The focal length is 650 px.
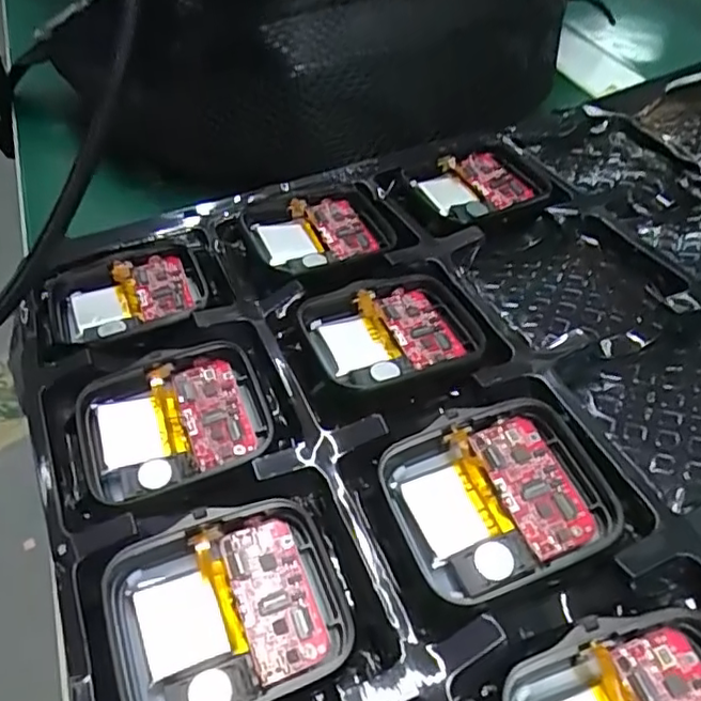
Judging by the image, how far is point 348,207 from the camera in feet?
0.68

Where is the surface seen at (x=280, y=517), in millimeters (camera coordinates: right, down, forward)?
(-15, 35, 136)

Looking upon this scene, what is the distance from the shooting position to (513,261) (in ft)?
0.65

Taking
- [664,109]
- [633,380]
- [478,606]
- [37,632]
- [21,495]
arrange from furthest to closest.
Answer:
[21,495]
[37,632]
[664,109]
[633,380]
[478,606]

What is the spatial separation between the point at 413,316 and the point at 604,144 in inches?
5.11

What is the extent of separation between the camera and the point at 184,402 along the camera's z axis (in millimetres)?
156

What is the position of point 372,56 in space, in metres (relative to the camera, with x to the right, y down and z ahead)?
(0.010, -0.129, 0.283)

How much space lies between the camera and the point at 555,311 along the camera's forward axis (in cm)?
17.7

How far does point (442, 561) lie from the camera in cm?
12.6

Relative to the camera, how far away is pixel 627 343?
0.559 feet

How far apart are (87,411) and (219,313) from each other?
41mm

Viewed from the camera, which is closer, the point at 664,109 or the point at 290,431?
the point at 290,431

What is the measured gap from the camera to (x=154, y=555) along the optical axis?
128mm

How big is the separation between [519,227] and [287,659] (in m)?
0.14

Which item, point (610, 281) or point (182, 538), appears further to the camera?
point (610, 281)

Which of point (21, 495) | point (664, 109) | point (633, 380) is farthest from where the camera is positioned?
point (21, 495)

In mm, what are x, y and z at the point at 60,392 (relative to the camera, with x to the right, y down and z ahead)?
(-70, 10, 156)

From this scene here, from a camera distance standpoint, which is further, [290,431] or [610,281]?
[610,281]

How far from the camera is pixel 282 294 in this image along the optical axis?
17.7 cm

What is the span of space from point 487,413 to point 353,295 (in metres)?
0.05

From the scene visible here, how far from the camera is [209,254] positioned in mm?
198

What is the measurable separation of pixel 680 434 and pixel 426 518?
2.56 inches

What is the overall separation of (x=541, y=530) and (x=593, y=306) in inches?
3.03
